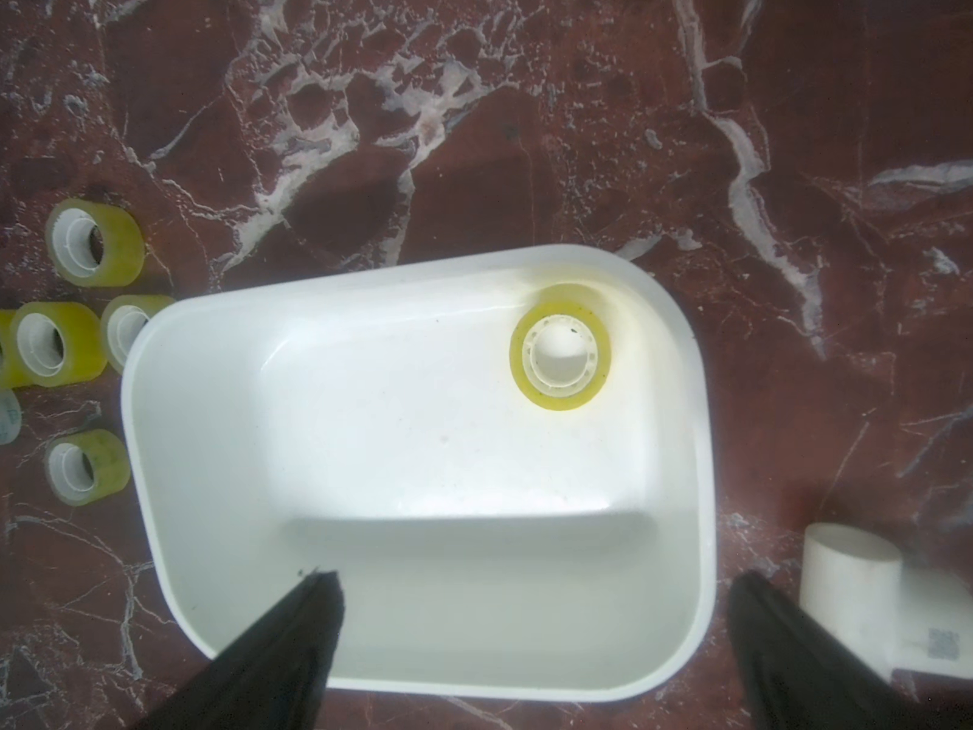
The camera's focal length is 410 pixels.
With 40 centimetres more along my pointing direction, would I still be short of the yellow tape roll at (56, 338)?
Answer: no
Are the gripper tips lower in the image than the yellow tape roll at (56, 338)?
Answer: Yes.
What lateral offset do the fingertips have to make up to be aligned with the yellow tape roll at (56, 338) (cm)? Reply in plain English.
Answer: Laterally, the yellow tape roll at (56, 338) lies away from the gripper tips by 31.0 centimetres to the left.
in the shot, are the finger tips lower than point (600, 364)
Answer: Yes.
